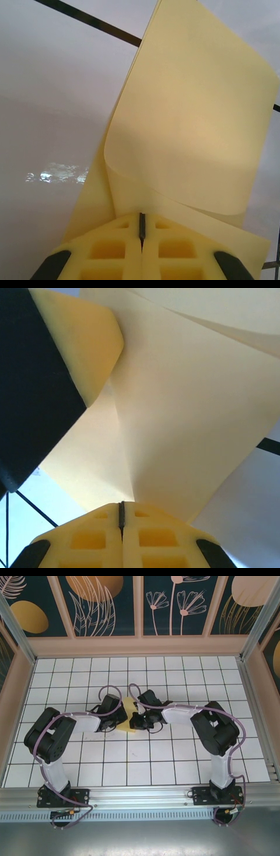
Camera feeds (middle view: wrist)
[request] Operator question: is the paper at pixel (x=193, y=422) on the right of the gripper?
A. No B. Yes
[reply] B
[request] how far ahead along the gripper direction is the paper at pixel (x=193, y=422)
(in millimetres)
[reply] 9 mm
